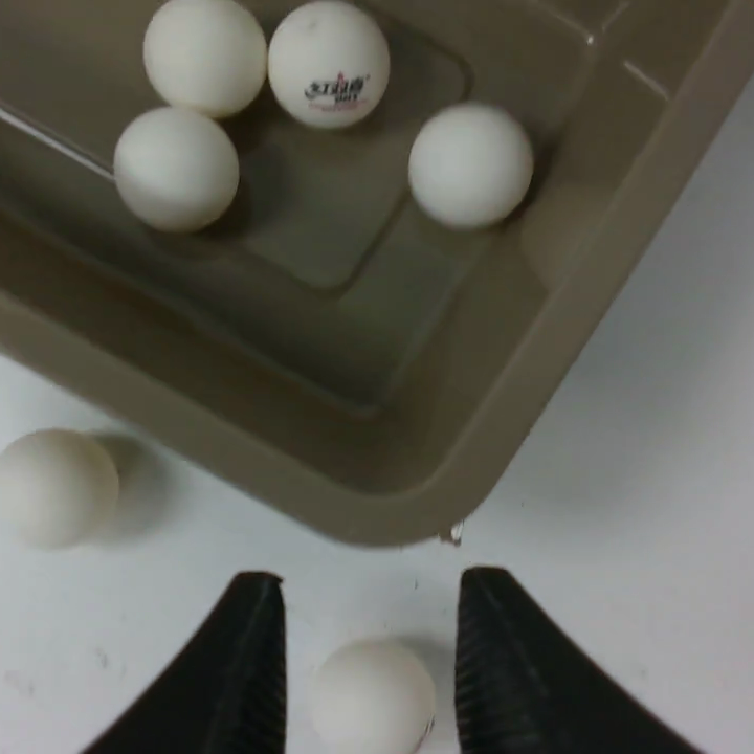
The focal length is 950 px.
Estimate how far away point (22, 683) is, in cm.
32.1
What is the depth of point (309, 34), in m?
0.291
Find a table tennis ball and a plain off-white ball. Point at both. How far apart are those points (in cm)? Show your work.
Table tennis ball: pixel (327, 45), depth: about 29.0 cm
Plain off-white ball: pixel (52, 472), depth: about 28.7 cm
Difference across the image: about 15.4 cm
Depth difference = 29.0 - 28.7 = 0.3 cm
Total distance = sqrt(difference across the image^2 + depth difference^2) = sqrt(15.4^2 + 0.3^2) = 15.4 cm
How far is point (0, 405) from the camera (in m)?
0.325
